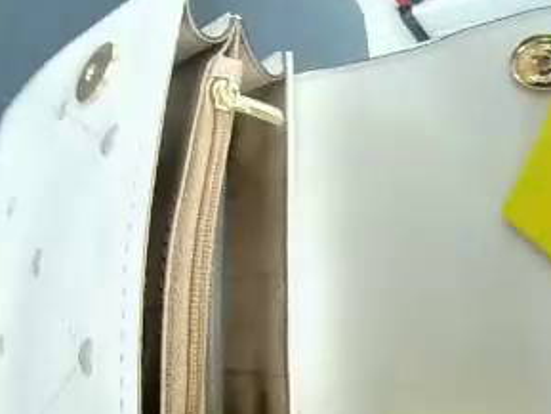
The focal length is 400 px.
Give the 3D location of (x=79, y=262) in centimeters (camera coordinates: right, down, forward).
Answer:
(-4.3, 1.0, 8.1)

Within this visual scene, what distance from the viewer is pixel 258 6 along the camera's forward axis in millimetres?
367

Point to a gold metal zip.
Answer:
(241, 103)

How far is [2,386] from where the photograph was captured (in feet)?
0.288

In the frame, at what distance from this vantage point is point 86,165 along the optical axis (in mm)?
90

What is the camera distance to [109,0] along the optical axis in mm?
241

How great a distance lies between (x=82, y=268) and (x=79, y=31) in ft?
0.687

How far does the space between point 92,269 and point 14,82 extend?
0.177 m

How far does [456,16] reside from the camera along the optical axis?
2.997m

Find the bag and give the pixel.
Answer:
(530,308)

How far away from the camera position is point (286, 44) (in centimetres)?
39.2

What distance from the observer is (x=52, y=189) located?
95 mm

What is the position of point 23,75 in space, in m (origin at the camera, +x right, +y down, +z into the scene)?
(-0.143, -0.084, 0.191)

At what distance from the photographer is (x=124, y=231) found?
0.252ft
